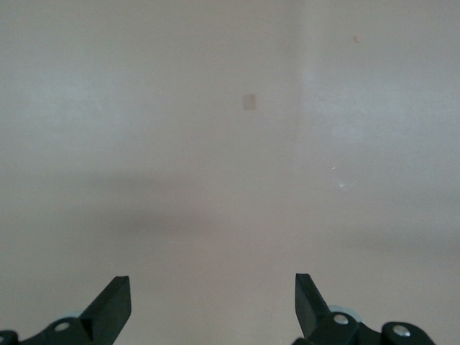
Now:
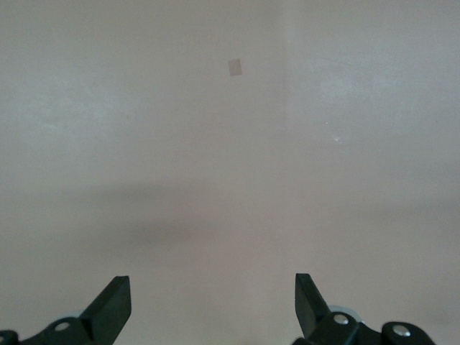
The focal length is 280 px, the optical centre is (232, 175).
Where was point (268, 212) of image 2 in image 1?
[264, 250]
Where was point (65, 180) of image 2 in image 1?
[62, 192]
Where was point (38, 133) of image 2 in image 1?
[42, 141]
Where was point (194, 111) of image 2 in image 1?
[203, 140]
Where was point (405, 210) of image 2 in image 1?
[402, 265]
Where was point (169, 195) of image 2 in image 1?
[166, 220]
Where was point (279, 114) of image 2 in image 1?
[288, 154]
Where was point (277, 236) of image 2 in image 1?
[270, 274]
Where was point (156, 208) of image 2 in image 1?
[151, 232]
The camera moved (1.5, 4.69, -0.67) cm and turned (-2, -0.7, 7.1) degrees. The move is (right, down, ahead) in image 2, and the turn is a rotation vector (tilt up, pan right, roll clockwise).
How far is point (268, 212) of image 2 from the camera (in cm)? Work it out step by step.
Match in image 1: (264, 250)
Lens distortion: small
Corrected for the turn = (264, 250) rotated by (2, 0.7, -7.1) degrees = (276, 235)
Shift in y = 235 - 212 = 23 px
Pixels from centre = 235 - 175 = 60 px
Depth = (focal length * move down - pixels from centre * move ahead) / shift = (280 * 4.69 - 60 * (-0.67)) / 23 = (1313.2 - (-40.2)) / 23 = 1353.4 / 23 = 58.8 cm
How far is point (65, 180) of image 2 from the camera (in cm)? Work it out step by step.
Match in image 1: (62, 192)
Lens distortion: small
Corrected for the turn = (62, 192) rotated by (2, 0.7, -7.1) degrees = (70, 203)
Shift in y = 203 - 180 = 23 px
Pixels from centre = 203 - 175 = 28 px
Depth = (focal length * move down - pixels from centre * move ahead) / shift = (280 * 4.69 - 28 * (-0.67)) / 23 = (1313.2 - (-18.76)) / 23 = 1331.96 / 23 = 57.9 cm
